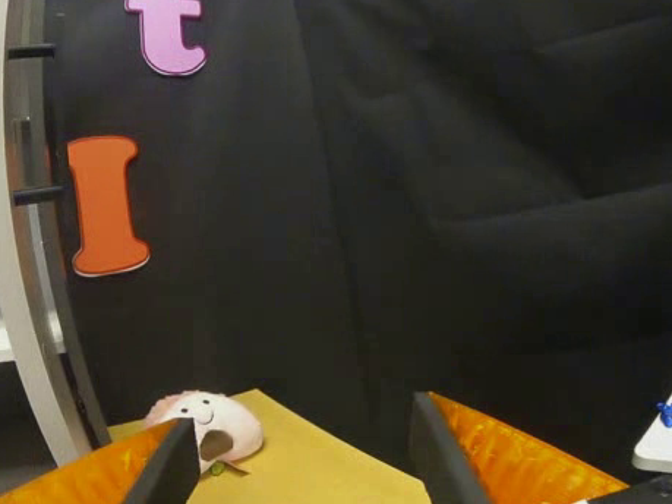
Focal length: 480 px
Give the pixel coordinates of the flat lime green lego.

This image doesn't seem to have a flat lime green lego in it.

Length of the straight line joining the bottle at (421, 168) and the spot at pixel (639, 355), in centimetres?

I'd need a view that shows the bottle, and this one doesn't.

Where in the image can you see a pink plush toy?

(211, 425)

